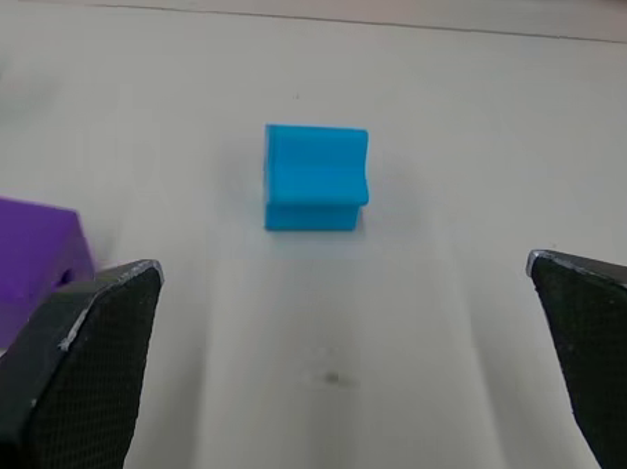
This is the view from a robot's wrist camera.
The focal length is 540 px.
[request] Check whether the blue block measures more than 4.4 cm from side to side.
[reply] No.
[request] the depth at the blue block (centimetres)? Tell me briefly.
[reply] The depth is 15.5 cm.
